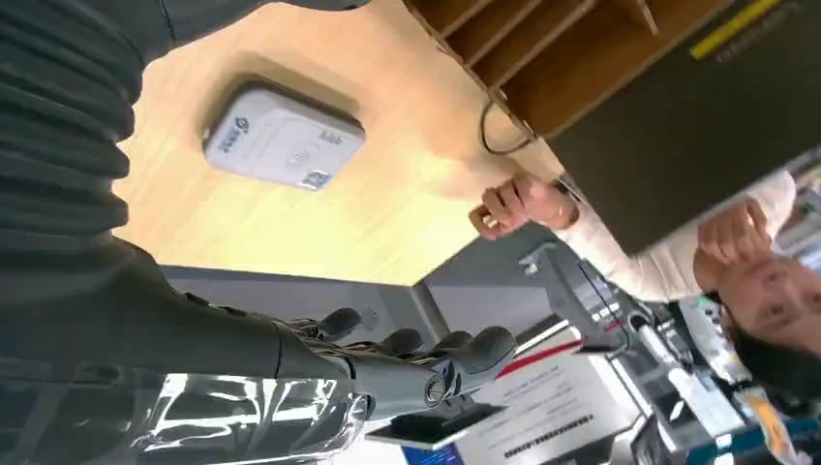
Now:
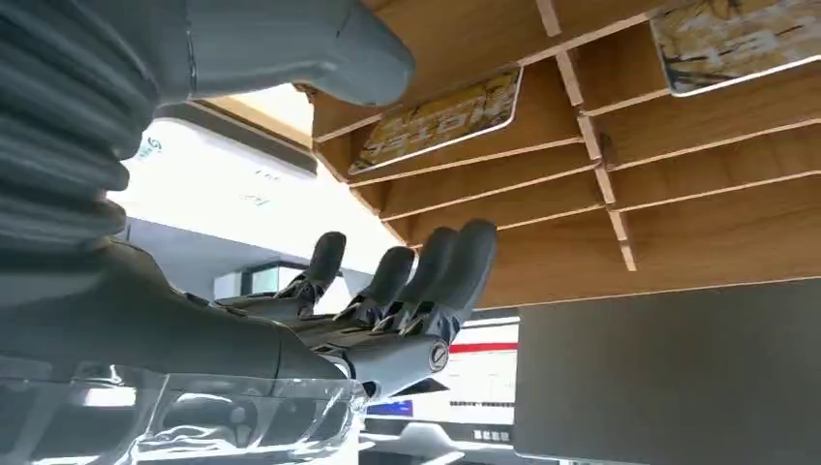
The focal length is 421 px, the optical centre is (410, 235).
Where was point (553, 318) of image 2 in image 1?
[602, 158]
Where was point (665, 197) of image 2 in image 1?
out of view
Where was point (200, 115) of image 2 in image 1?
[272, 88]
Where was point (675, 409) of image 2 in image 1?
[731, 152]
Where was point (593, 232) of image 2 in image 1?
[612, 33]
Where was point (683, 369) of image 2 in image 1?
[720, 127]
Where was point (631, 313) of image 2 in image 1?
[660, 120]
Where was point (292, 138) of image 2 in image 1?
[337, 105]
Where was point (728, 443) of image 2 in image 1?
[783, 145]
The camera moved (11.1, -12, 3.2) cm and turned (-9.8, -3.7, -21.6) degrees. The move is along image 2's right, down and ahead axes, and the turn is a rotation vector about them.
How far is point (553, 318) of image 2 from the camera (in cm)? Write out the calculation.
Same point in image 1: (602, 158)
Lens distortion: small
Corrected for the turn = (602, 158) rotated by (9.8, 3.7, 21.6) degrees = (672, 167)
Shift in y = 167 − 318 = -151 px
Pixels from centre = 167 − 235 = -68 px
Depth = (focal length × move down − pixels from centre × move ahead) / shift = (421 × (-12) − (-68) × 3.2) / (-151) = (-5052 − (-217.6)) / (-151) = -4834.4 / (-151) = 32.0 cm
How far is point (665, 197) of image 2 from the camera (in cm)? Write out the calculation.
Same point in image 1: out of view, so can't triangulate
Depth ≈ 16.1 cm
